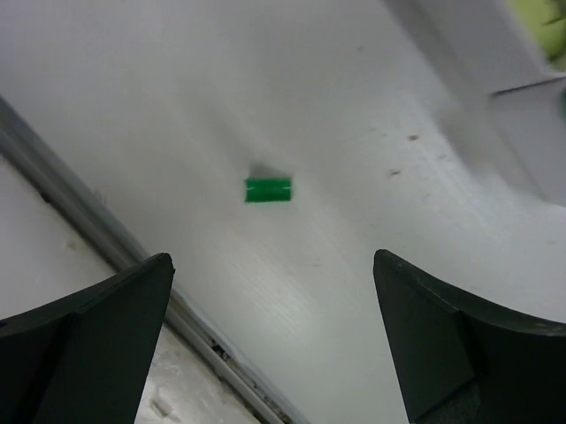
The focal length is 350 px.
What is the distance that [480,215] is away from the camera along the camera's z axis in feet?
0.824

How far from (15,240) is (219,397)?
0.680 ft

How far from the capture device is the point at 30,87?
25.0cm

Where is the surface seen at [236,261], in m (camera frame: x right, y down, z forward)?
(-0.037, 0.036, 0.269)

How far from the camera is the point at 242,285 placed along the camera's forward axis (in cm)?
27.2

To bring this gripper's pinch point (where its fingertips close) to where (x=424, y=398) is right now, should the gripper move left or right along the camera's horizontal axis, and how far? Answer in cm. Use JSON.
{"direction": "right", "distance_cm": 4.4}

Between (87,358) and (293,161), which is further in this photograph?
(293,161)

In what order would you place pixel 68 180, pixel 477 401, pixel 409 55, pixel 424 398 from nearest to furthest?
pixel 477 401 < pixel 424 398 < pixel 409 55 < pixel 68 180

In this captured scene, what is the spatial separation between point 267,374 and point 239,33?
26.1 centimetres

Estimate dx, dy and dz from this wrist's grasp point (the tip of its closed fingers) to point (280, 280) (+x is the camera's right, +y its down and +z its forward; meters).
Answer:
(0.002, 0.032, 0.121)

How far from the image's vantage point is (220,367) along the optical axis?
28.8cm

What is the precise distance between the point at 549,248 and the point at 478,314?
0.230m

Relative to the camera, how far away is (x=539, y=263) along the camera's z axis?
25.6 centimetres

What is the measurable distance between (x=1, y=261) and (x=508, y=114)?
38.5 cm

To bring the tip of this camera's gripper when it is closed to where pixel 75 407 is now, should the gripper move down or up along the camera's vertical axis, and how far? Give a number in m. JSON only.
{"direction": "down", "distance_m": 0.026}

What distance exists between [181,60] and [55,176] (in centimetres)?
13.0

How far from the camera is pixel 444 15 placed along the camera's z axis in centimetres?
20.4

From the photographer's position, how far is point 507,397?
6.3 centimetres

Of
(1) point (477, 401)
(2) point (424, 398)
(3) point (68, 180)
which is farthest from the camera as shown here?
(3) point (68, 180)

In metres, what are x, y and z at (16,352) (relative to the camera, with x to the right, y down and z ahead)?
(-0.049, 0.025, 0.063)

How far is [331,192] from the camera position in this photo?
253 millimetres

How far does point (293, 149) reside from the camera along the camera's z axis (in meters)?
0.249

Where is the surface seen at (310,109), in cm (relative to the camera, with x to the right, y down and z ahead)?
(1.8, -7.3, 24.3)

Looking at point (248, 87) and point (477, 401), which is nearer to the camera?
point (477, 401)

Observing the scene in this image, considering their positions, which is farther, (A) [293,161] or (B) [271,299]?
(B) [271,299]

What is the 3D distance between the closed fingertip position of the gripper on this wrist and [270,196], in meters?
0.102

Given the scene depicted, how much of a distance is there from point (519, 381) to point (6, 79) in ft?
1.090
